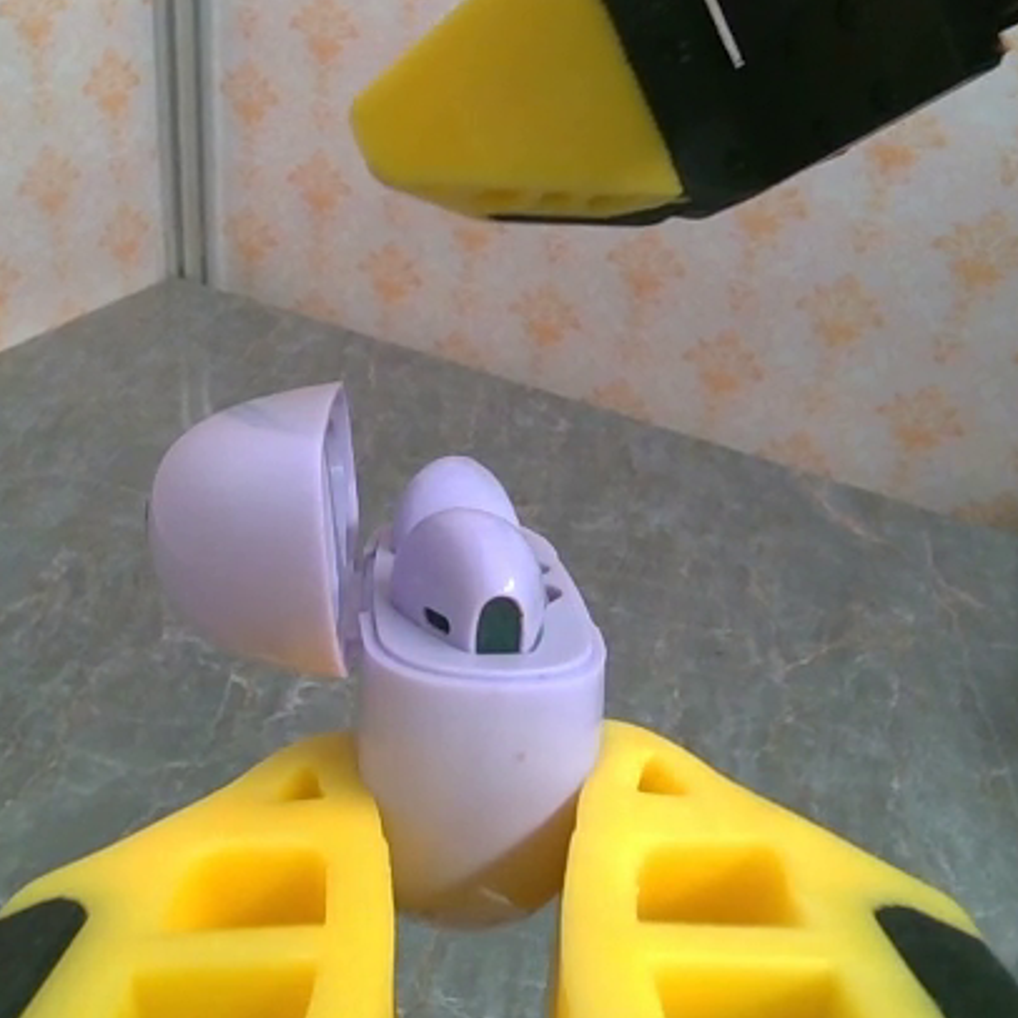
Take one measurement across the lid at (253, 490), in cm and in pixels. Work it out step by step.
Physical size ≈ 2.1 cm
Endpoints: (253, 399), (253, 658)
Size in pixels = 658 - 399 = 259 px
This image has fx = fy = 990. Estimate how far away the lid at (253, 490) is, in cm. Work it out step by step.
Distance from the camera = focal length * physical size / size in pixels = 990 * 2.1 / 259 = 8.0 cm
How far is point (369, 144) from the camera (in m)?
0.174
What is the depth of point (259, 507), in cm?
7.2
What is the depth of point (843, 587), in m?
0.566
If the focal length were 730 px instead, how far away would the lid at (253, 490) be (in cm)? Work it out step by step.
Distance from the camera = focal length * physical size / size in pixels = 730 * 2.1 / 259 = 5.9 cm
